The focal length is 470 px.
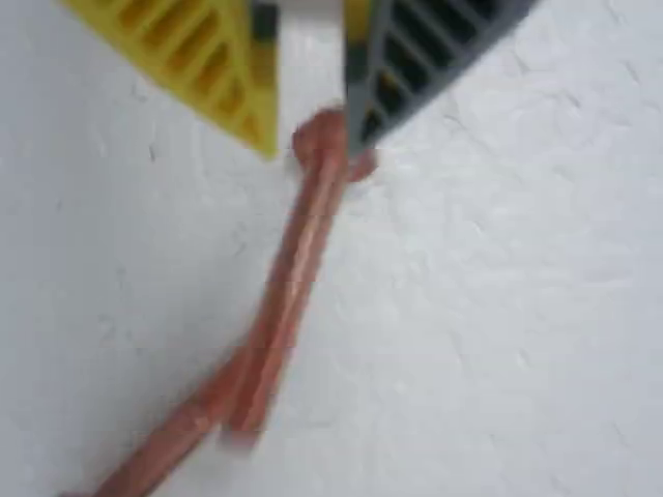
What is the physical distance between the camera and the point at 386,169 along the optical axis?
0.804ft

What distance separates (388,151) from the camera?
24.7 cm

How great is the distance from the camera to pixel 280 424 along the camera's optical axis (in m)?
0.22

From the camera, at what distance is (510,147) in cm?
23.5

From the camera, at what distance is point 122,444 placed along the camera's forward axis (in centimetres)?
23.5

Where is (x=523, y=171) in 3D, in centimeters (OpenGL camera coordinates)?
(9.9, 3.5, -23.1)

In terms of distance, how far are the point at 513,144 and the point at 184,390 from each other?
20.4 cm

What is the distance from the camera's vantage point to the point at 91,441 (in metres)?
0.24

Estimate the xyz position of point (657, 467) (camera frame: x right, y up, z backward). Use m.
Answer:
(0.139, -0.093, -0.192)

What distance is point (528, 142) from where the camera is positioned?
0.23 meters

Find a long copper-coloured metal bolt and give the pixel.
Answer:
(301, 269)

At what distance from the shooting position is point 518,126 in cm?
23.6
